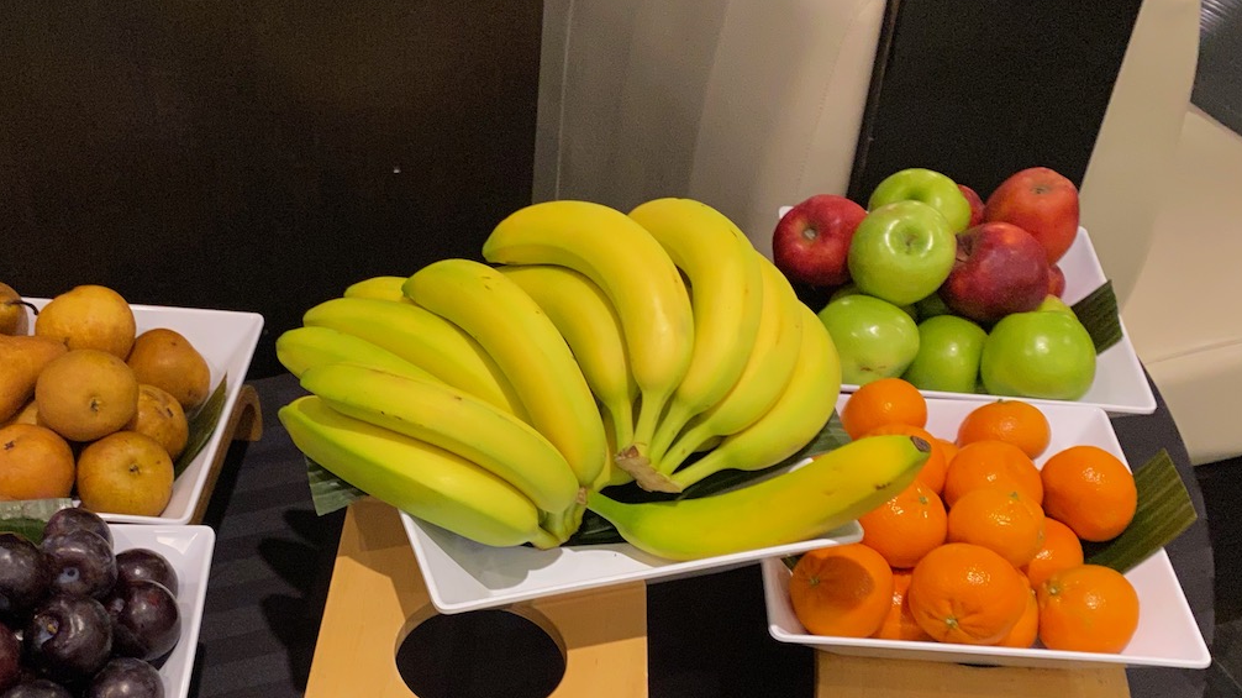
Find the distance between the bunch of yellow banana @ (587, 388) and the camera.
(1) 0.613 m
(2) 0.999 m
2

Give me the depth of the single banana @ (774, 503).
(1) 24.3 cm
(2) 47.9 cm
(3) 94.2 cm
3

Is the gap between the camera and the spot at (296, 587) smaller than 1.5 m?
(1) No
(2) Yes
2

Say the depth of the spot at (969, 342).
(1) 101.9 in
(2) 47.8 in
2

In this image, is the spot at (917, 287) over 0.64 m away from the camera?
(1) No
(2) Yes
2

